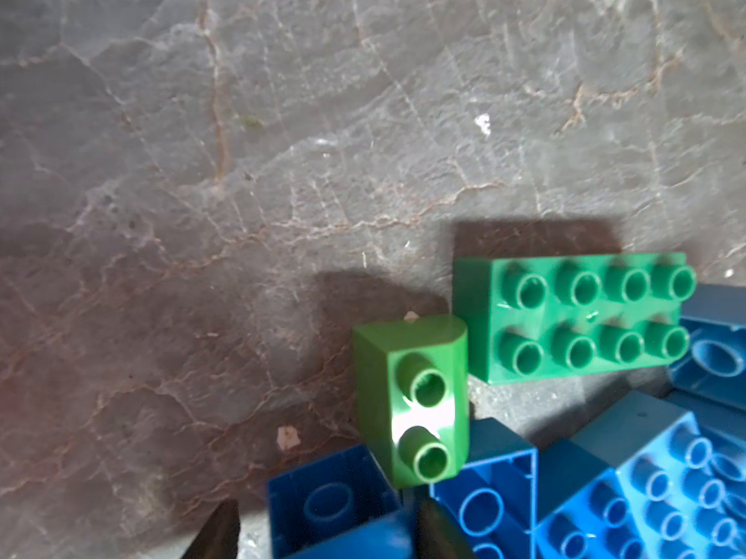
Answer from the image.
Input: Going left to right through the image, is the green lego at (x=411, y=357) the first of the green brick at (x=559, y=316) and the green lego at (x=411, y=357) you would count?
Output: yes
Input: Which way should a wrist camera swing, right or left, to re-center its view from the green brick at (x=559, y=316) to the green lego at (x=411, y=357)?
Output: left
